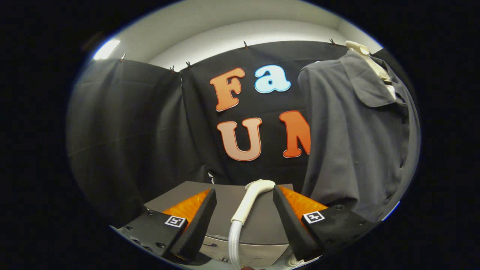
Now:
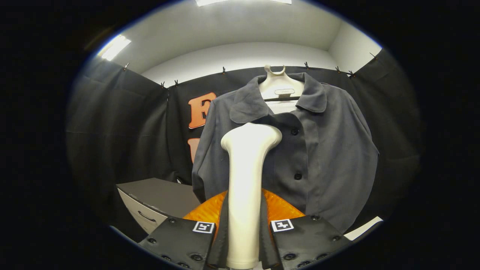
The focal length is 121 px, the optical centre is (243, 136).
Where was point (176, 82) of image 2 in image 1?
[188, 64]
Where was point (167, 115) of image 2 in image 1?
[185, 101]
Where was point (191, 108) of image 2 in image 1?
[216, 88]
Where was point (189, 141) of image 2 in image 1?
[220, 126]
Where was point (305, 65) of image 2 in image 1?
[331, 41]
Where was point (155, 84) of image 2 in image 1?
[163, 69]
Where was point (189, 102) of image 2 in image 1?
[211, 81]
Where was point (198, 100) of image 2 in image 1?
[222, 78]
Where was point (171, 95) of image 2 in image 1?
[186, 78]
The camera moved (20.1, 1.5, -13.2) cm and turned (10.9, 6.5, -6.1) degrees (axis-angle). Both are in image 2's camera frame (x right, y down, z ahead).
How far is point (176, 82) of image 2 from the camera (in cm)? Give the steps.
Same point in image 1: (188, 64)
Lens distortion: too large to triangulate
Depth by eye: about 103.4 cm
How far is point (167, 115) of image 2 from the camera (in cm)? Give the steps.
Same point in image 1: (185, 101)
Lens distortion: too large to triangulate
Depth by eye: about 101.6 cm
